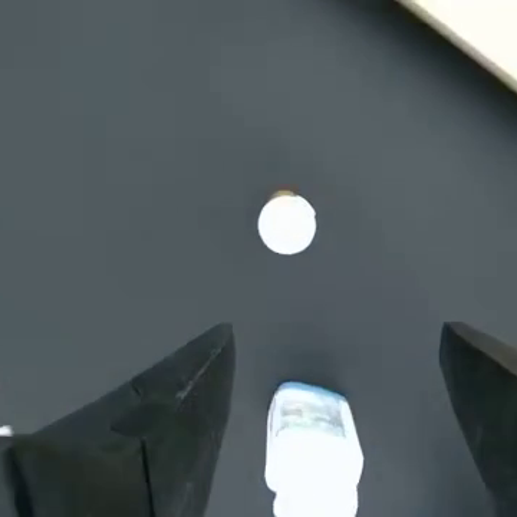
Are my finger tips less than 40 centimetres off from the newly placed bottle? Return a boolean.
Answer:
true
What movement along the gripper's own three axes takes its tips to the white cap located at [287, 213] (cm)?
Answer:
1.4 centimetres left, 0.0 centimetres up, 11.5 centimetres forward
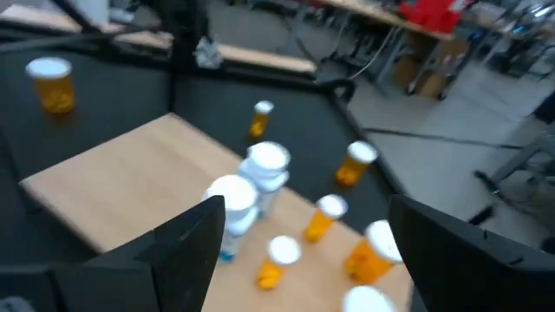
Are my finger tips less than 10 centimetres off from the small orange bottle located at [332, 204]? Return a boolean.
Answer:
false
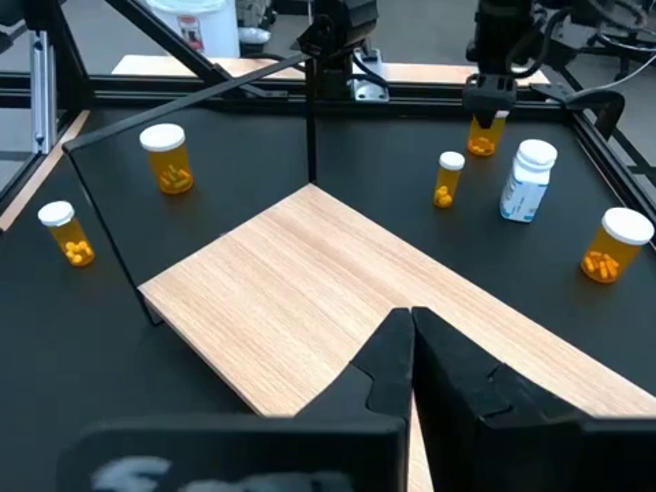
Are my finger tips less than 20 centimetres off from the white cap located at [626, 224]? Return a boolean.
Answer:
false
